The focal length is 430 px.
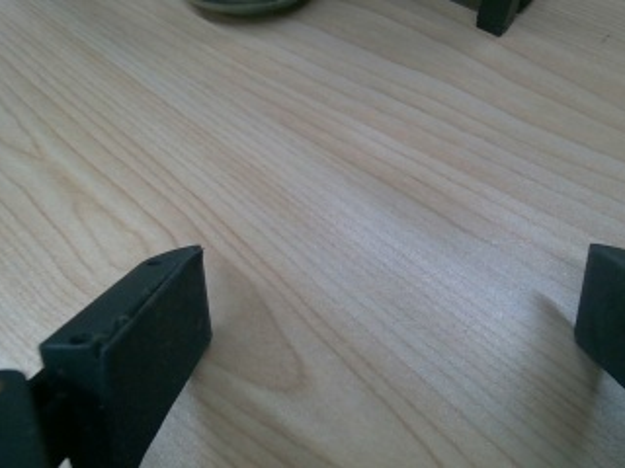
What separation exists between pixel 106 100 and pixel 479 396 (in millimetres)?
139

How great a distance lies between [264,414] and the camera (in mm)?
92

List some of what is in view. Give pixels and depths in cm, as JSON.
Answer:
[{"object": "pale woodgrain worktop", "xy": [377, 176], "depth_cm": 11.9}]

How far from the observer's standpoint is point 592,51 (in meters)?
0.136

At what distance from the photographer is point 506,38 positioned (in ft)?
0.466

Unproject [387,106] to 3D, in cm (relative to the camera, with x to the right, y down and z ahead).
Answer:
(2.4, -4.0, 13.1)

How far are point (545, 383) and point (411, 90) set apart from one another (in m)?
0.093

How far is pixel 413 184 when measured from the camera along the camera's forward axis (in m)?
0.117

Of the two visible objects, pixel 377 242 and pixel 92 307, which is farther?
pixel 377 242

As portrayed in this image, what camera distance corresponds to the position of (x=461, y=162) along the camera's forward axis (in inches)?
4.67

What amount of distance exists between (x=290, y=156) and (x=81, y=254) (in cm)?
6.1

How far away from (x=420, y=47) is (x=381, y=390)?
0.371 ft

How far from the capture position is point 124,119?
137 mm

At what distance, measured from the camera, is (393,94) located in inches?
5.24

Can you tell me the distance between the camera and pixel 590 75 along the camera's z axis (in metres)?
0.131

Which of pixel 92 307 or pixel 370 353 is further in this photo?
pixel 370 353

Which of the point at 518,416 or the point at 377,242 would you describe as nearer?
the point at 518,416

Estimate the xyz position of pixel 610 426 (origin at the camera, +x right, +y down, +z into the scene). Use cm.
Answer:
(6.3, 4.1, 8.4)
